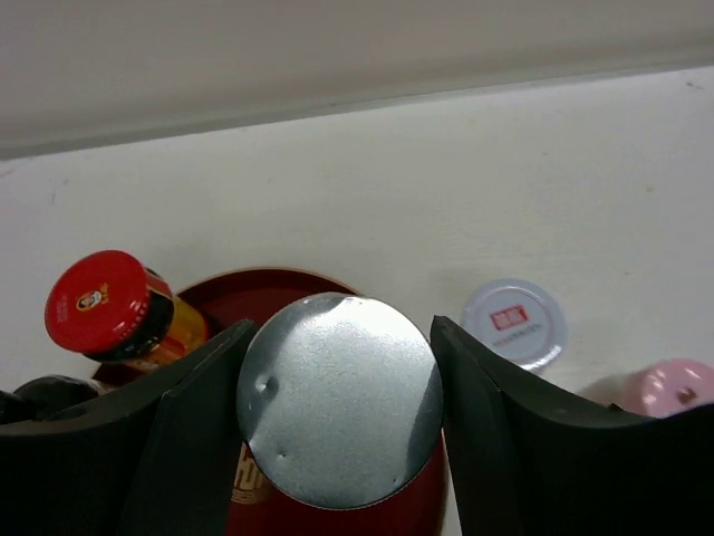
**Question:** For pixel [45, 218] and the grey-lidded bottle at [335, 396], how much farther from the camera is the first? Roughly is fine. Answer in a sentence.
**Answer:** Seen from the camera, pixel [45, 218] lies further off than the grey-lidded bottle at [335, 396] by about 360 millimeters.

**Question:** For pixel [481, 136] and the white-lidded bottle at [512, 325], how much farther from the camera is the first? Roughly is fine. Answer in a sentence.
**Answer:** Seen from the camera, pixel [481, 136] lies further off than the white-lidded bottle at [512, 325] by about 181 millimeters.

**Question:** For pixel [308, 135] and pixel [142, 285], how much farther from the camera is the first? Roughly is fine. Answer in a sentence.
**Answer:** Seen from the camera, pixel [308, 135] lies further off than pixel [142, 285] by about 216 millimeters.

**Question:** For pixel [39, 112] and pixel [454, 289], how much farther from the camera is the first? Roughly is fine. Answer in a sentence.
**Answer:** Seen from the camera, pixel [39, 112] lies further off than pixel [454, 289] by about 137 millimeters.

